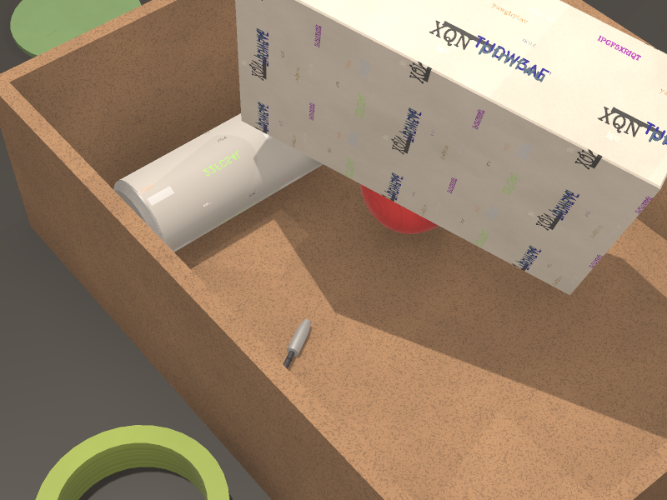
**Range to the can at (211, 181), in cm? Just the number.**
71.6

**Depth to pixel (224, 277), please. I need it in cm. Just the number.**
72.7

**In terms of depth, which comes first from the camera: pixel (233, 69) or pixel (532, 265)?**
pixel (532, 265)

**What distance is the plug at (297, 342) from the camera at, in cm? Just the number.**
68.7

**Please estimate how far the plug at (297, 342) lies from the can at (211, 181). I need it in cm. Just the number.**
10.9

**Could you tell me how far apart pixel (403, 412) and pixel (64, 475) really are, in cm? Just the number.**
18.2

